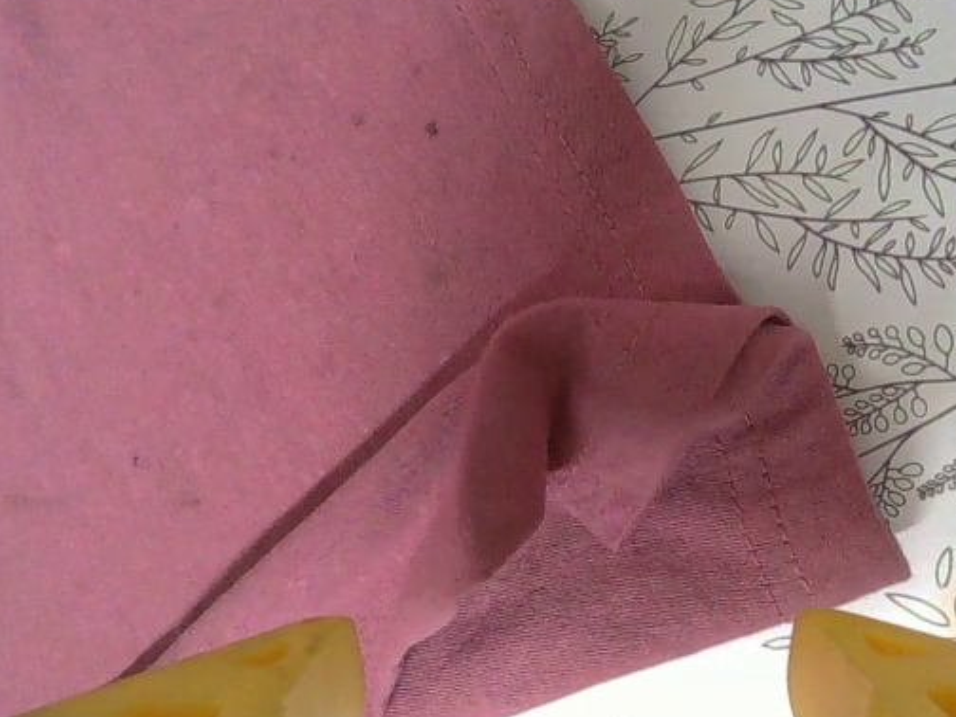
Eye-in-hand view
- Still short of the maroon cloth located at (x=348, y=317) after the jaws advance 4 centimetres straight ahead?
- Yes
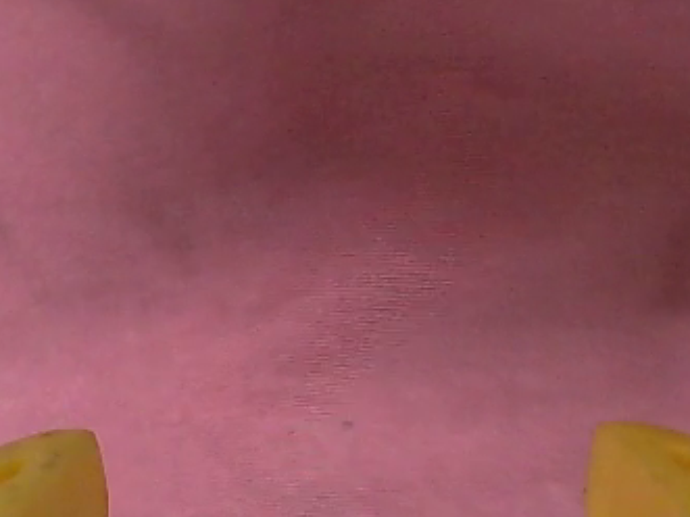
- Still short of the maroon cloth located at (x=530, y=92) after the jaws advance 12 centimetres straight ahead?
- No
